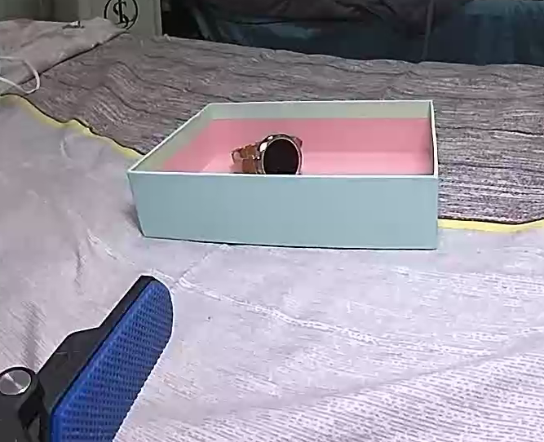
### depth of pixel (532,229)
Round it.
Approximately 0.28 m.

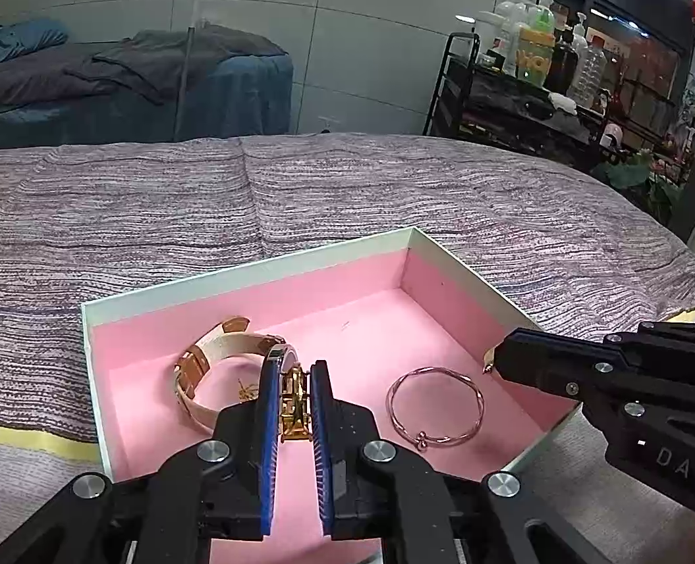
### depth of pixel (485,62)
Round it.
Approximately 0.74 m.

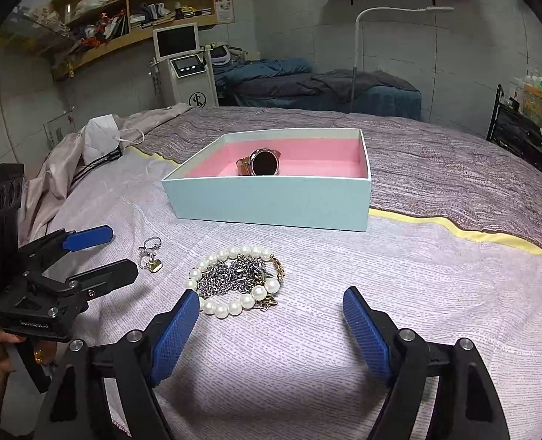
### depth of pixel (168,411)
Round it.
Approximately 0.08 m.

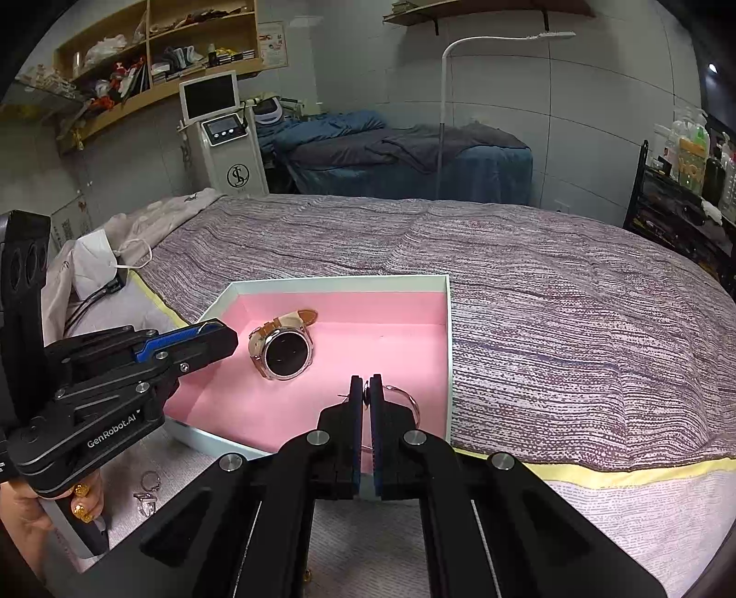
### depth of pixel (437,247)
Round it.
Approximately 0.32 m.

